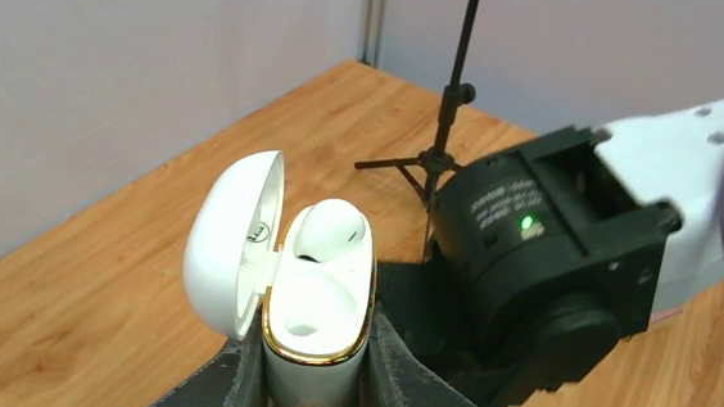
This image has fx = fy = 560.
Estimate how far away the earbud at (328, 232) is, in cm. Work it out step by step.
Actual size: about 1.5 cm
Edges: (304, 218), (356, 248)
Apparent size = sqrt((356 - 304)^2 + (248 - 218)^2) = 60 px
Depth = focal length * actual size / apparent size = 560 * 1.5 / 60 = 14.0 cm
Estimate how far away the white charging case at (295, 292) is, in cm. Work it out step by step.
Actual size: about 4.1 cm
Edges: (196, 218), (365, 344)
Apparent size = sqrt((365 - 196)^2 + (344 - 218)^2) = 211 px
Depth = focal length * actual size / apparent size = 560 * 4.1 / 211 = 10.9 cm
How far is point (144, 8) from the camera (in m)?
0.592
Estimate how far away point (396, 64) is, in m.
0.964
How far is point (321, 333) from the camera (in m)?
0.110
